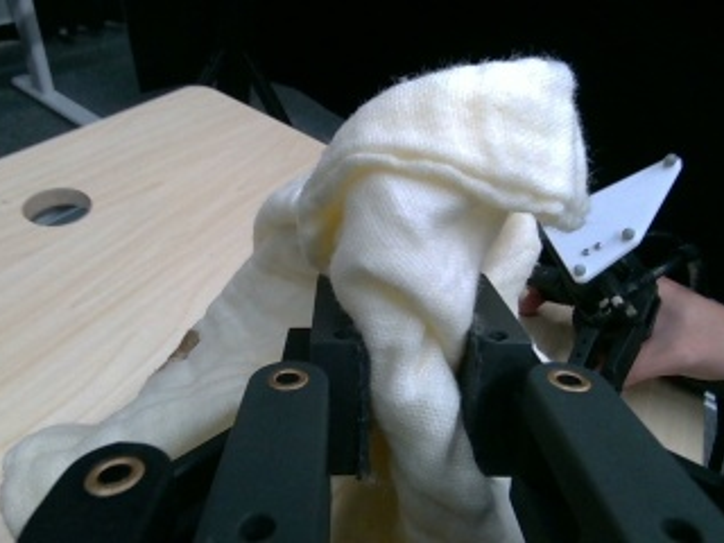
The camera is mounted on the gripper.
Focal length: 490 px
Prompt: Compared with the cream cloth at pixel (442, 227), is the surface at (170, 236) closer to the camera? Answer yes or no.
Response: No.

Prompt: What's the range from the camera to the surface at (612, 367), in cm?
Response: 30.8 cm.

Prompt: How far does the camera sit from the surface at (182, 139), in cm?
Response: 49.8 cm.

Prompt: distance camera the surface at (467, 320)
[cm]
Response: 8.5 cm.

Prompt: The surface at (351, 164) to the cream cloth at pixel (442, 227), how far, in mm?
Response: 19 mm.

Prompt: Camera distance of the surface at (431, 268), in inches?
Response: 3.2 in.

